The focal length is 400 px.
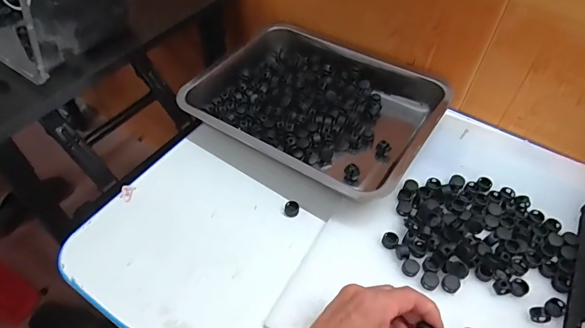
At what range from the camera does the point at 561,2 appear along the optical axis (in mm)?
440

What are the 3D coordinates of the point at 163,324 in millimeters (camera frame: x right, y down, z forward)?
(-125, 157, 395)

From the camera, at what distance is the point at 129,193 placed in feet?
1.633

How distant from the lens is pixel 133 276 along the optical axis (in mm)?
429

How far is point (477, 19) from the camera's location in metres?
0.499

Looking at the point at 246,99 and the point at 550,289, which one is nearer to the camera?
the point at 550,289

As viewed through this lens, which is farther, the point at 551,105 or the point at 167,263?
the point at 551,105

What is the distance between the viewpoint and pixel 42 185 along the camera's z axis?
127.2 centimetres

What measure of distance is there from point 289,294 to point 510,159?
0.329m

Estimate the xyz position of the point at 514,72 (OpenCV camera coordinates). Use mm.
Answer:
(281, -116, 513)

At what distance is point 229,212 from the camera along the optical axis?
48.3 cm

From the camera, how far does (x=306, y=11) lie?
641mm

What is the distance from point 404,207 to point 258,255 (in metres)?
0.176

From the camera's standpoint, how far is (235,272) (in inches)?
17.08

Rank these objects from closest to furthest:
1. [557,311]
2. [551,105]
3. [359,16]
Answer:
[557,311] < [551,105] < [359,16]

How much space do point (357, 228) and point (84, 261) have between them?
302mm

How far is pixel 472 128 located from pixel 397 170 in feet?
0.580

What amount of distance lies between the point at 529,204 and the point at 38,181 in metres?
1.321

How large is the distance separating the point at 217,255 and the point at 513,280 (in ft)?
1.024

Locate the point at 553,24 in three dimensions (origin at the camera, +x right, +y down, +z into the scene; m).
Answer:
(0.294, -0.157, 0.455)

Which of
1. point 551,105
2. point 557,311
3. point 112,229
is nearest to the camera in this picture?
point 557,311

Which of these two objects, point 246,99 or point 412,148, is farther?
point 246,99

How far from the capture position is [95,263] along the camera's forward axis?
1.441ft
